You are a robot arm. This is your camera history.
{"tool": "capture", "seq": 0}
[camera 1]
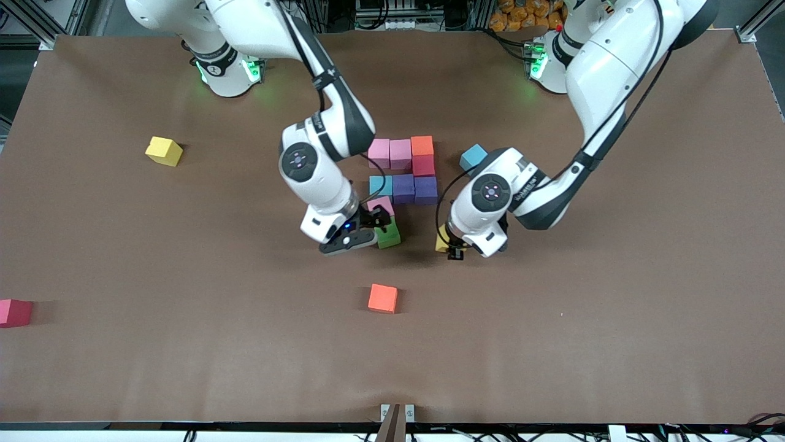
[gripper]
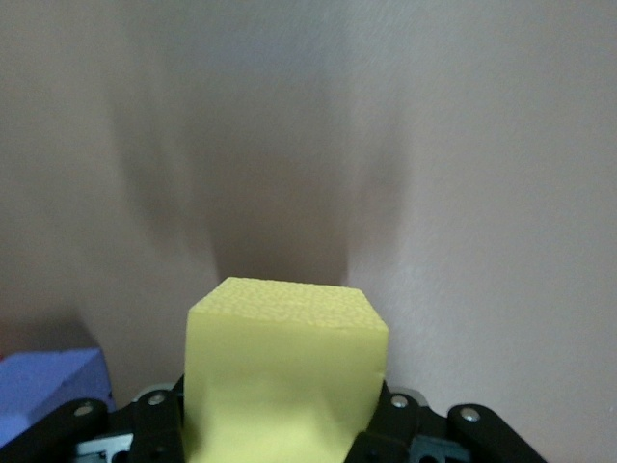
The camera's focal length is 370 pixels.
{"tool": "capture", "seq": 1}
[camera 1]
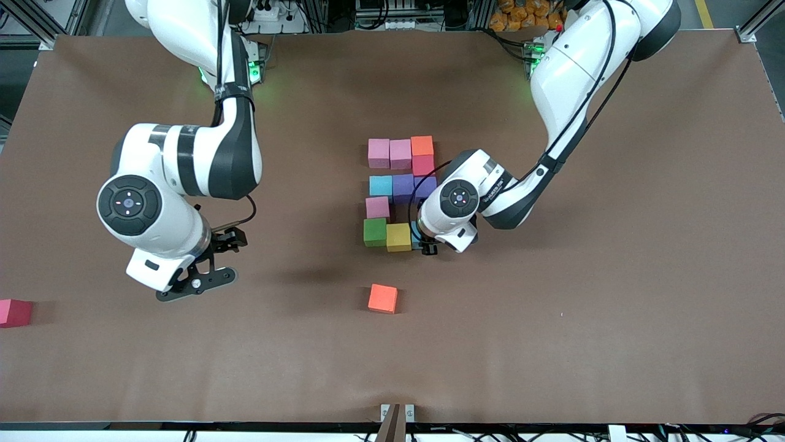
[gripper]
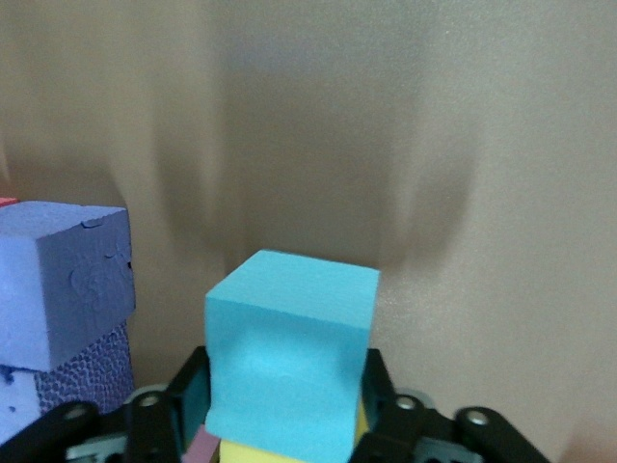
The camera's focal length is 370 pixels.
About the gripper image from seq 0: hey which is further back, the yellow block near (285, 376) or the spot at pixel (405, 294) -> the spot at pixel (405, 294)
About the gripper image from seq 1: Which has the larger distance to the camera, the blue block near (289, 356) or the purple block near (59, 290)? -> the purple block
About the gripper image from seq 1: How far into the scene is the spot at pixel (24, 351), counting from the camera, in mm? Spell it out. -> one hundred fifty-four millimetres
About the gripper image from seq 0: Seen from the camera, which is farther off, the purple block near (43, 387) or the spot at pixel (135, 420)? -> the purple block near (43, 387)
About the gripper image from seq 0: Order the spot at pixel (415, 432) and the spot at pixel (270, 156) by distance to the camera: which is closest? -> the spot at pixel (415, 432)
